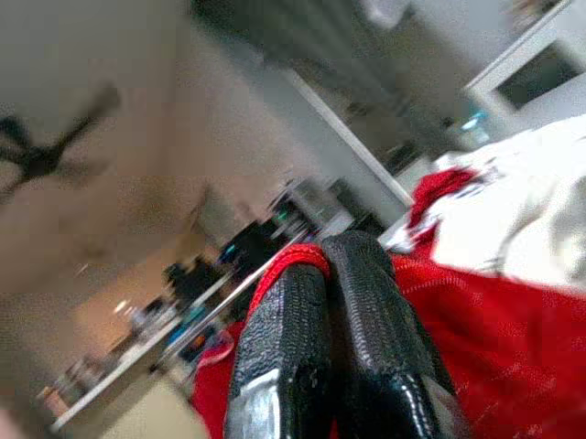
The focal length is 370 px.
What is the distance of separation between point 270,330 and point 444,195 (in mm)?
735

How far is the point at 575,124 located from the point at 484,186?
20.3 centimetres

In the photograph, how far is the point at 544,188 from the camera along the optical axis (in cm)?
45.1

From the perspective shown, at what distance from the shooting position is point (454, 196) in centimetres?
70.5

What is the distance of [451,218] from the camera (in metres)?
0.630

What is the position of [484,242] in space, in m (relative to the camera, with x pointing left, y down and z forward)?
(-0.236, 0.032, 0.454)

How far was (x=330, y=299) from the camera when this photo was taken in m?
0.074

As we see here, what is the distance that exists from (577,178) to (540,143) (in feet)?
0.798

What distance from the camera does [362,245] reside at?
0.267 ft

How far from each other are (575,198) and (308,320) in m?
0.403

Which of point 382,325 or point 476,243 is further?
point 476,243

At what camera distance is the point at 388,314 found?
0.062 m

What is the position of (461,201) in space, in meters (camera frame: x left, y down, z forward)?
(-0.314, -0.029, 0.687)

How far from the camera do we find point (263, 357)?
0.189 ft

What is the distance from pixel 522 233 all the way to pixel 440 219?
241mm

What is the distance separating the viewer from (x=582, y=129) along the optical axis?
489mm

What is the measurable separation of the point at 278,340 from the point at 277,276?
0.060 feet

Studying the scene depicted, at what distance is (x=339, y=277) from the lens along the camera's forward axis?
0.245ft

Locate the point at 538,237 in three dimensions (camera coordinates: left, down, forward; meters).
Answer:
(-0.253, 0.021, 0.379)
